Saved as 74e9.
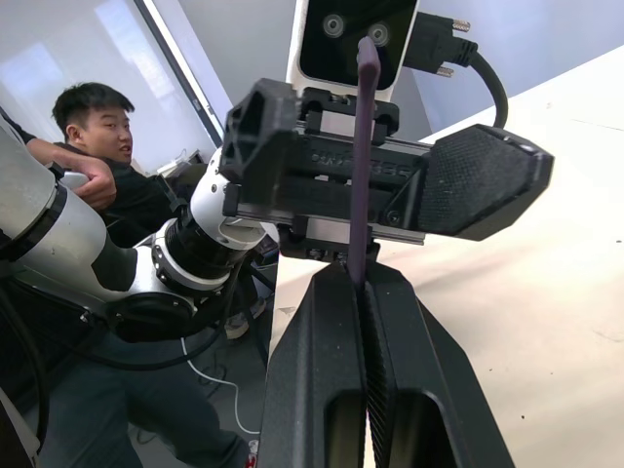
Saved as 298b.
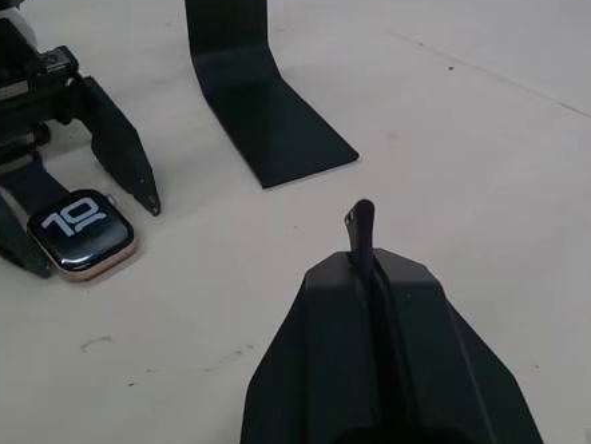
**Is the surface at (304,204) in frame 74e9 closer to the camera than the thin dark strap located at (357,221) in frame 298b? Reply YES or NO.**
NO

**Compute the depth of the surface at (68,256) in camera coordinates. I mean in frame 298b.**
21.0 centimetres

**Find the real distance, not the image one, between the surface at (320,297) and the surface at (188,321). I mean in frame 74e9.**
26.4 centimetres

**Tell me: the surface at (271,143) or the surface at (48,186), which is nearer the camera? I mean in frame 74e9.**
the surface at (271,143)

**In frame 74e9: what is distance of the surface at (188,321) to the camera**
31.0 centimetres

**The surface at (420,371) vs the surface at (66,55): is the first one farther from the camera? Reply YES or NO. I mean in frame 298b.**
NO

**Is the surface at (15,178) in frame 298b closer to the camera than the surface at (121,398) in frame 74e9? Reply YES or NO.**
YES

